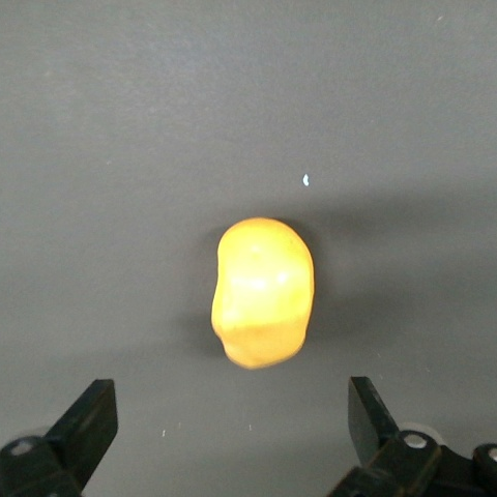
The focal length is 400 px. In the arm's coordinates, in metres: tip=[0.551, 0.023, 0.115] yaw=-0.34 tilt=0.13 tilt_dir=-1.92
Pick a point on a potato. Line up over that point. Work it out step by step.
Potato: pixel (263, 293)
Where the gripper would land: (241, 333)
Gap right in the picture: about 0.013 m
Gap up in the picture: about 0.025 m
Picture right, in the arm's axes = (cos(yaw), sin(yaw)) = (cos(-0.34), sin(-0.34)) = (0.943, -0.333)
Picture up, in the arm's axes = (-sin(yaw), cos(yaw)) = (0.333, 0.943)
Move = gap right * picture right + gap up * picture up = 0.013 * (0.943, -0.333) + 0.025 * (0.333, 0.943) = (0.021, 0.019) m
Goal = tip + move = (0.551, 0.023) + (0.021, 0.019) = (0.572, 0.042) m
Length of the move = sqrt(0.021^2 + 0.019^2) = 0.028 m
Lined up before the move (within 0.02 m)? 0.028 >= 0.02, so no
